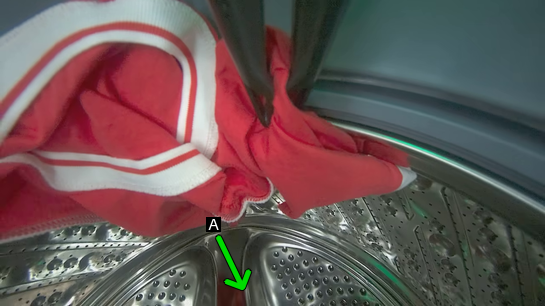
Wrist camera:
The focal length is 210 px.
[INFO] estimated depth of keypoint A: 11.9 inches
